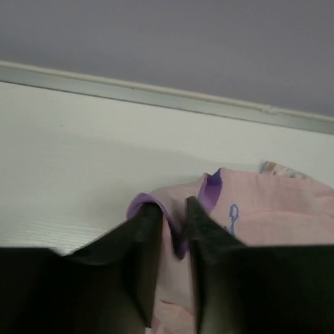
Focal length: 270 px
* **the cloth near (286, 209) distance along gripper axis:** 105 mm
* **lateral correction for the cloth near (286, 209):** Right
